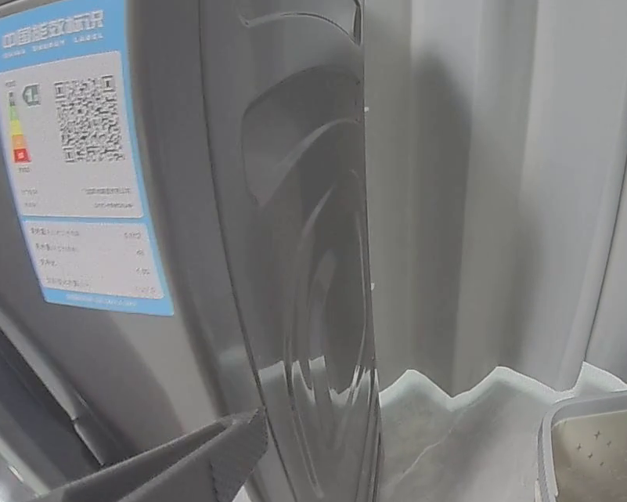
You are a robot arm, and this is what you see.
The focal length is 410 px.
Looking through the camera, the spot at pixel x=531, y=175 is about 642mm away.
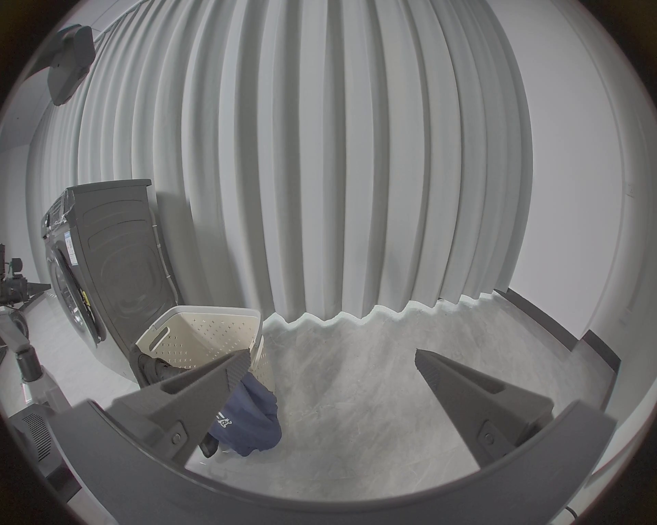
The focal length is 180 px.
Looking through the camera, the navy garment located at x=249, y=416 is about 309mm away.
